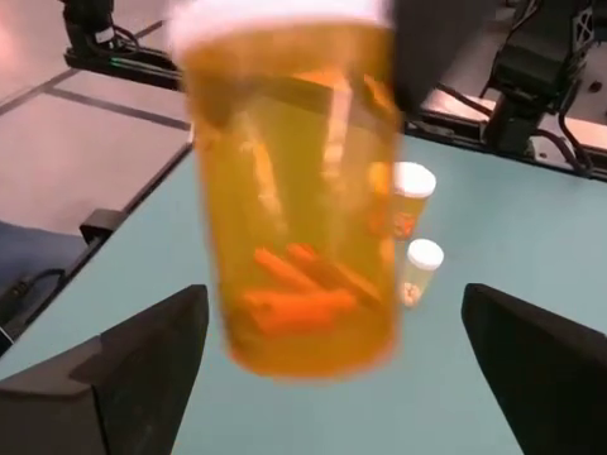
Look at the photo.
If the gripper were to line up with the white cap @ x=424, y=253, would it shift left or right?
Confirmed: right.
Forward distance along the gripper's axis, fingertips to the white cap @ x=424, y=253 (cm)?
Roughly 20 cm ahead of the tips.
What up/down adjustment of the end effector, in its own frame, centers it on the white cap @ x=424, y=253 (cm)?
Move 7 cm down.
